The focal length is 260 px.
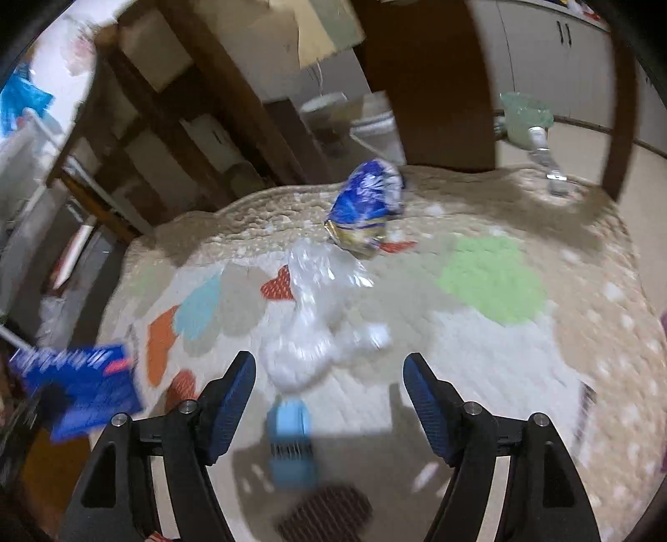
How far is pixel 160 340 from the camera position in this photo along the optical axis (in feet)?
0.914

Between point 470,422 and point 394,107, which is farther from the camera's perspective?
point 394,107

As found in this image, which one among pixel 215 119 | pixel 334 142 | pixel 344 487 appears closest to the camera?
pixel 344 487

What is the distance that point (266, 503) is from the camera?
131 millimetres

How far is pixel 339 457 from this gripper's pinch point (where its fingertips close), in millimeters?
73

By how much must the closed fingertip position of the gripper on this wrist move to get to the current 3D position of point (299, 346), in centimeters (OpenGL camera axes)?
(-2.4, -1.0, -6.6)

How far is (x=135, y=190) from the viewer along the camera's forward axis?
0.320 meters

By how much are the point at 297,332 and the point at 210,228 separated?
0.768 ft

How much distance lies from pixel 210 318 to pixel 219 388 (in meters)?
0.192

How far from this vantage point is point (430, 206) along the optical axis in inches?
8.74

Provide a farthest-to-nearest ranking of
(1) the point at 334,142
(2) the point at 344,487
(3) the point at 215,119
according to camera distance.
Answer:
(1) the point at 334,142, (3) the point at 215,119, (2) the point at 344,487

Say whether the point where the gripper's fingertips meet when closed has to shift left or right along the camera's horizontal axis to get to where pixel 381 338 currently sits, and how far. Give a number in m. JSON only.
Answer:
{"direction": "right", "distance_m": 0.035}

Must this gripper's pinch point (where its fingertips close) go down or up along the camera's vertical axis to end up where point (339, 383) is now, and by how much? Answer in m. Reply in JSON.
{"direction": "down", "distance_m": 0.030}

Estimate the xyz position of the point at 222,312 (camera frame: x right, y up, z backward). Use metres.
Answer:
(-0.111, -0.026, -0.252)

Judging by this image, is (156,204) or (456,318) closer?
(456,318)

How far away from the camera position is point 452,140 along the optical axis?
17.8cm

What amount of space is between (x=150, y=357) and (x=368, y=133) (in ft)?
2.418

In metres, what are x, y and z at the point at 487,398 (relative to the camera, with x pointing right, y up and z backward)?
(0.096, -0.067, -0.122)

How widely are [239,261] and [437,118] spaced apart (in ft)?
0.852

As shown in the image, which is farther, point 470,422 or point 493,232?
point 493,232

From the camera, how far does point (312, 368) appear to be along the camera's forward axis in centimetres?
18.1

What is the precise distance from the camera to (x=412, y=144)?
0.653 feet

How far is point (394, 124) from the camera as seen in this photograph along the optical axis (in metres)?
0.189

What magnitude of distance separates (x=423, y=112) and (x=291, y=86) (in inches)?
6.42

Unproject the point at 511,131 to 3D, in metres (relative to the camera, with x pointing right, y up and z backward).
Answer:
(0.793, 0.675, -0.742)

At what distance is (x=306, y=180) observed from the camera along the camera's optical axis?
11.14 inches

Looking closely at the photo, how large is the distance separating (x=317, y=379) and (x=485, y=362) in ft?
0.381
